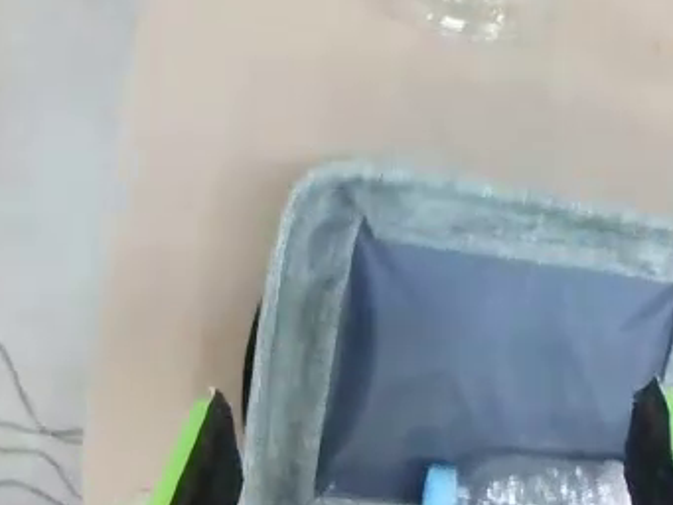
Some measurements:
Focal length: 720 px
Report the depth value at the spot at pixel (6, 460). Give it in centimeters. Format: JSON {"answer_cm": 130.3}
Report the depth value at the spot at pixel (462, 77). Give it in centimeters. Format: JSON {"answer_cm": 41.3}
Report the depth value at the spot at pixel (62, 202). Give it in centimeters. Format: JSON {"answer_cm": 127.7}
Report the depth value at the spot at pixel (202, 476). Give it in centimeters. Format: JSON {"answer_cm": 12.2}
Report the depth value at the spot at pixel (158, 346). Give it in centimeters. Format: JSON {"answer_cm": 42.0}
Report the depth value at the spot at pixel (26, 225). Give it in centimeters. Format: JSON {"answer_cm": 127.8}
